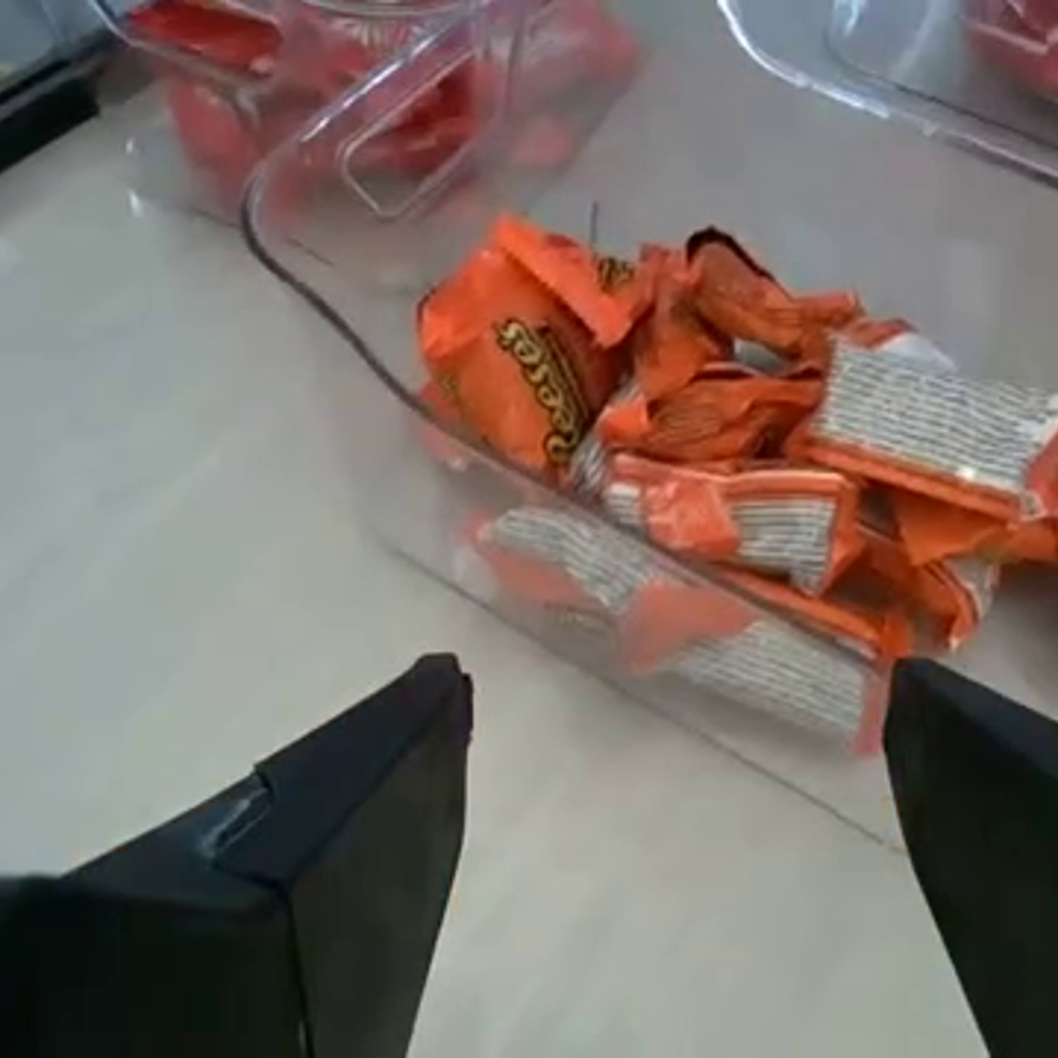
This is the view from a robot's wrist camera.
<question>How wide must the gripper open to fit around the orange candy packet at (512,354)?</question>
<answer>2.3 inches.</answer>
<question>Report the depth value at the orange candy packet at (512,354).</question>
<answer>10.3 inches.</answer>
